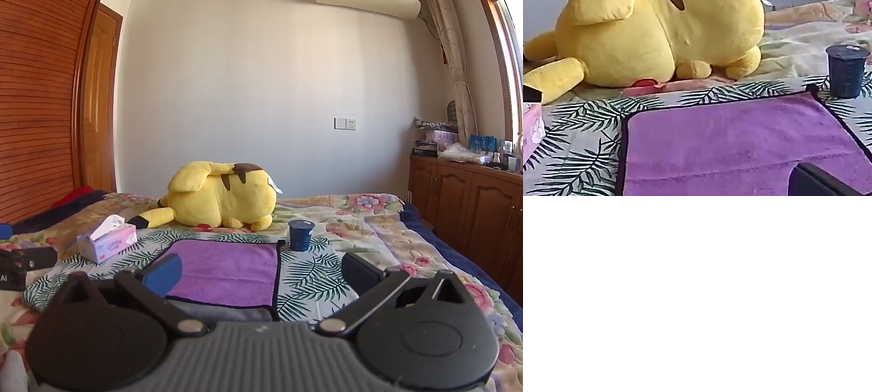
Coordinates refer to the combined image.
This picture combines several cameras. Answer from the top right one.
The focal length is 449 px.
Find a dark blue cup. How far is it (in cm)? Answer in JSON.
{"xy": [844, 71], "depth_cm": 60.2}
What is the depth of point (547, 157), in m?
0.535
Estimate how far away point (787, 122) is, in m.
0.554
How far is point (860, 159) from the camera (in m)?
0.451
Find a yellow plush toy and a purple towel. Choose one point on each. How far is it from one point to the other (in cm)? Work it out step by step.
Yellow plush toy: at (663, 27), depth ~ 78.2 cm
Purple towel: at (735, 151), depth ~ 50.1 cm
Gap in the image plane ~ 18.1 cm
Depth gap = 78.2 - 50.1 = 28.1 cm
Distance = sqrt(gap in the image plane**2 + depth gap**2) = sqrt(18.1**2 + 28.1**2) = 33.4 cm
